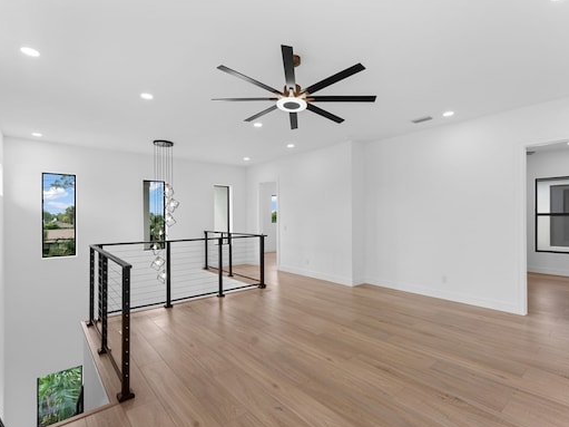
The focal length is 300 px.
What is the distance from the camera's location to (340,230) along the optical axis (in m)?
5.94

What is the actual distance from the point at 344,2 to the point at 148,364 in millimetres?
3384

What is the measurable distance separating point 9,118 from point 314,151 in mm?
5244

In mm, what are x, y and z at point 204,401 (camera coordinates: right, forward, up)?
(-602, 2198, -1407)

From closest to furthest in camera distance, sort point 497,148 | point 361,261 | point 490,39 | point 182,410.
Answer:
point 182,410
point 490,39
point 497,148
point 361,261

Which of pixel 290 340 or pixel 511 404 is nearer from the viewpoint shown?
pixel 511 404

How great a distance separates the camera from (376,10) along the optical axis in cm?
211

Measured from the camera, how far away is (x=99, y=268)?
3.16 m

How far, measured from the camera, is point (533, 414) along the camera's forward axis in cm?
208

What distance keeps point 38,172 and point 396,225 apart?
22.7 feet

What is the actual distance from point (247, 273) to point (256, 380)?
4745mm

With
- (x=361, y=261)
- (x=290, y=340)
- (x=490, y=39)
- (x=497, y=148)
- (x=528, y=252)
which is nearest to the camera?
(x=490, y=39)

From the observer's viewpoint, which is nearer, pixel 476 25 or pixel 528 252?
pixel 476 25

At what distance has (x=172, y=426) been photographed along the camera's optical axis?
194 centimetres

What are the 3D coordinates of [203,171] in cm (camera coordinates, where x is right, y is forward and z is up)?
(-220, 794, 114)

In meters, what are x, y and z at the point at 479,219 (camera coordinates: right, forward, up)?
(2.91, 4.46, -0.08)

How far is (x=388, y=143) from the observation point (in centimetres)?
561

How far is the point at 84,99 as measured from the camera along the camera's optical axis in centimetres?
367

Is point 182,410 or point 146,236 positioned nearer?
point 182,410

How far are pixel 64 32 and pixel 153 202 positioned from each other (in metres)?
5.24

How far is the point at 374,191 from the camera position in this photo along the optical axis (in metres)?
5.83

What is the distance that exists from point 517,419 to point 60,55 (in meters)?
4.61

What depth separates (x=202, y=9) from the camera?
208cm
